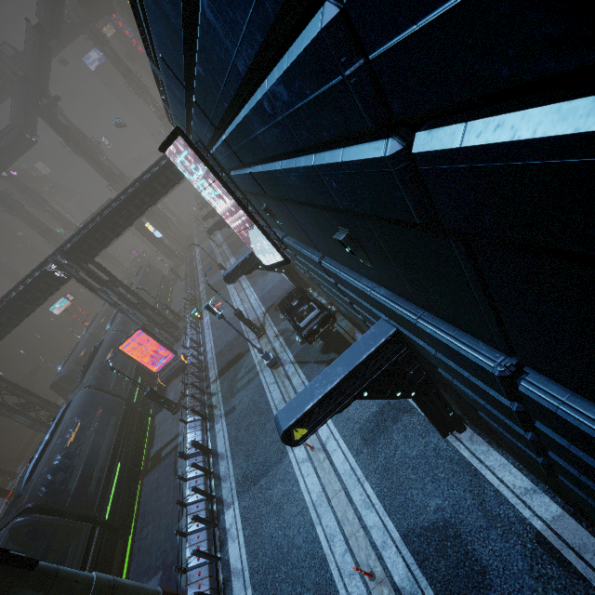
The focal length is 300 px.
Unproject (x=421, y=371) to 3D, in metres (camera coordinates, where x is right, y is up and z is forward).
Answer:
(3.05, -1.82, 7.31)

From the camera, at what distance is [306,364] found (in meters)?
15.3

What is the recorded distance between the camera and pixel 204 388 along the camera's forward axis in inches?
779

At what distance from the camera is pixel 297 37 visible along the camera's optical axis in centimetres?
251

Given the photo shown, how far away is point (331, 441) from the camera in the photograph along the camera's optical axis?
11414 millimetres

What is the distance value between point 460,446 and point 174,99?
13176mm

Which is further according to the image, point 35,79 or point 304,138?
point 35,79

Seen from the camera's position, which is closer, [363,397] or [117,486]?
[363,397]

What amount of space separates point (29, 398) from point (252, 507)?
2945 cm

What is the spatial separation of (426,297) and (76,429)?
19778 millimetres

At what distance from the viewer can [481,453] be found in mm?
8320

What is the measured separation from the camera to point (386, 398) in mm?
7598

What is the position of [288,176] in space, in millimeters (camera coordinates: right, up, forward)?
(-146, 2002, 4910)

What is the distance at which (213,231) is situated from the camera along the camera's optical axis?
3322 centimetres

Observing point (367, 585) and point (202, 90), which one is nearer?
point (202, 90)

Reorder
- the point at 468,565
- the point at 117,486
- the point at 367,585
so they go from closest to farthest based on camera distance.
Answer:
the point at 468,565
the point at 367,585
the point at 117,486

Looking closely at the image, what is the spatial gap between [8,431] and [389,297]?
5261 cm

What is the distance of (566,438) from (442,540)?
20.1 ft

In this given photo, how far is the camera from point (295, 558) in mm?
9359

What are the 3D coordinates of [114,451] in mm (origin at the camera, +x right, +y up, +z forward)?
(-10468, -8816, 17047)

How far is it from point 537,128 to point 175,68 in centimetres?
685

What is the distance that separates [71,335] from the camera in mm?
59219

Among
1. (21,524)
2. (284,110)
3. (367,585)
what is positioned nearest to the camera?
(284,110)
